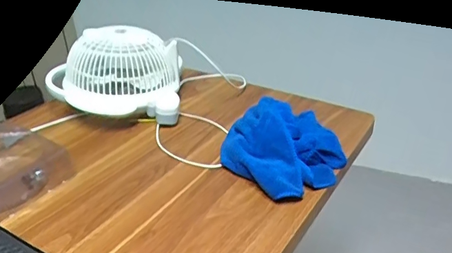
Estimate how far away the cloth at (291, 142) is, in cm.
65.9
